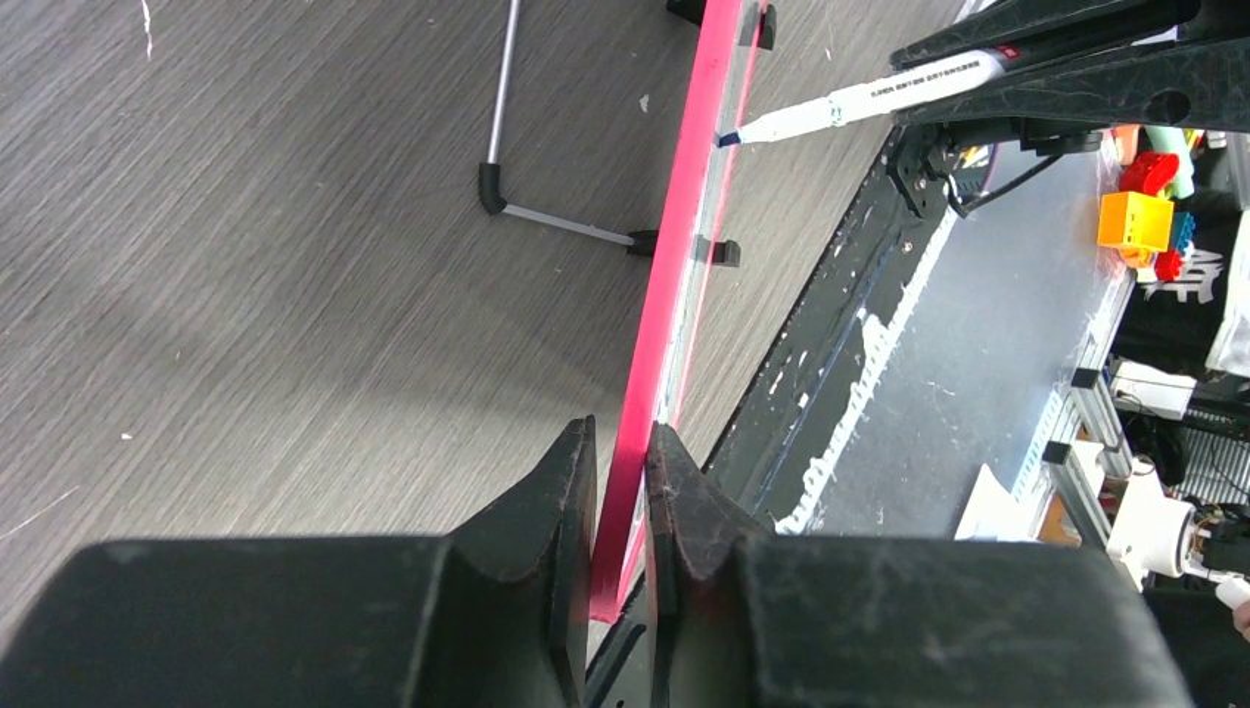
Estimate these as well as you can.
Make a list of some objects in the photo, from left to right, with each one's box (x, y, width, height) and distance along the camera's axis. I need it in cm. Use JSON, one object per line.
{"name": "yellow toy block", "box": [1098, 192, 75, 68], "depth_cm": 80.8}
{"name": "red toy block", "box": [1154, 251, 30, 31], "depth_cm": 89.7}
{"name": "blue toy block", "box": [1169, 212, 28, 40], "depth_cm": 89.3}

